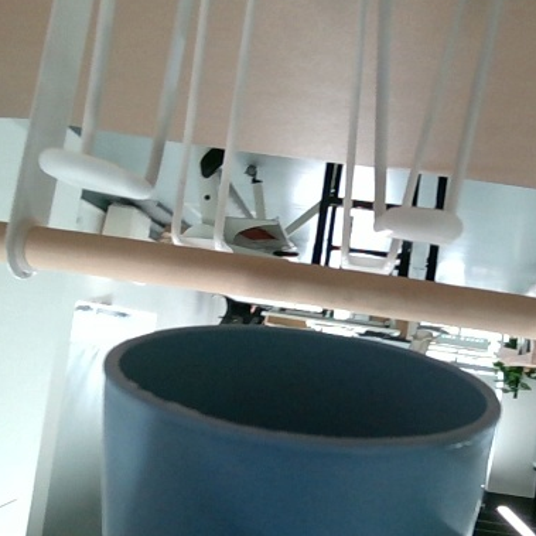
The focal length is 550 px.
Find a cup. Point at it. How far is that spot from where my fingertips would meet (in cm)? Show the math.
Where the fingertips would meet: pixel (292, 534), depth ≈ 16.4 cm
Cup: pixel (296, 507), depth ≈ 7.2 cm
Forward = object depth - fingertip depth = 7.2 - 16.4 = -9.2 cm
Right of the fingertips ≈ 0.6 cm
Down from the fingertips ≈ -3.9 cm
Total distance = sqrt(forward^2 + right^2 + down^2) = sqrt((-9.2)^2 + 0.6^2 + (-3.9)^2) = 10.0 cm
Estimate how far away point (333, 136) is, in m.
0.482
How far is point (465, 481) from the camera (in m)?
0.084
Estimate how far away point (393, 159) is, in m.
0.518
